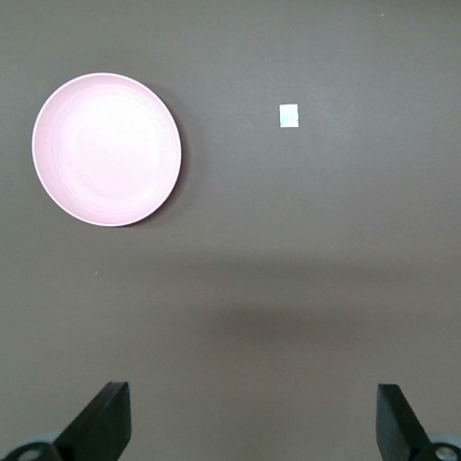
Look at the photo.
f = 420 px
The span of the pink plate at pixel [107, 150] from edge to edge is 20.0 cm.
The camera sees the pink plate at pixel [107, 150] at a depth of 56.7 cm.
